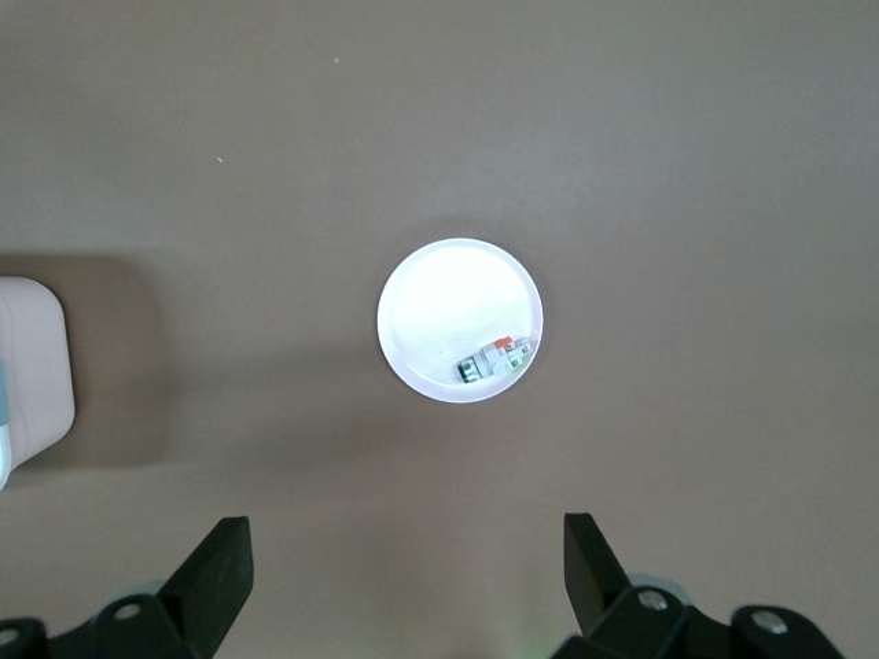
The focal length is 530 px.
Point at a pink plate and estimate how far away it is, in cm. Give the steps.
Position in the image: (440, 309)
Edge pixels: (377, 321), (543, 321)
Size in the image = 543 − 377 = 166 px
Physical size ≈ 18.6 cm
Depth = focal length × physical size ÷ size in the image = 530 × 18.6 ÷ 166 = 59.4 cm
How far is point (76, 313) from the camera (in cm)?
61.0
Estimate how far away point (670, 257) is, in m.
0.60
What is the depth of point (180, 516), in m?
0.65
